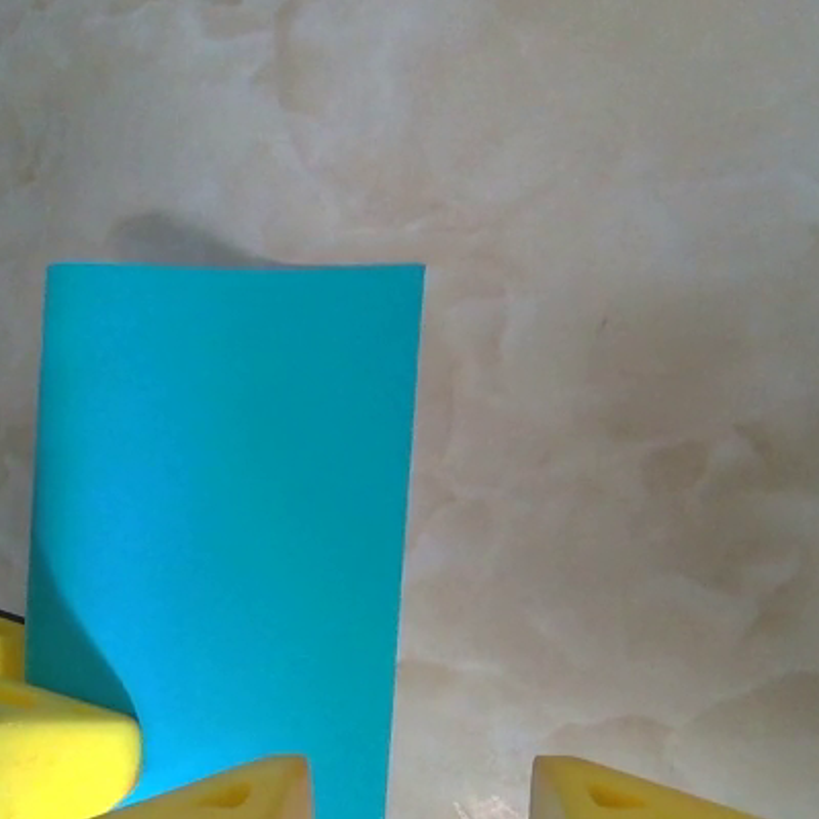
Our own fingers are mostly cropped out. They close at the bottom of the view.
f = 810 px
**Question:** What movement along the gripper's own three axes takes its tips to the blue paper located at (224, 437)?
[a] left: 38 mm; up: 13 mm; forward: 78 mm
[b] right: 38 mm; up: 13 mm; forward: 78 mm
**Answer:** a

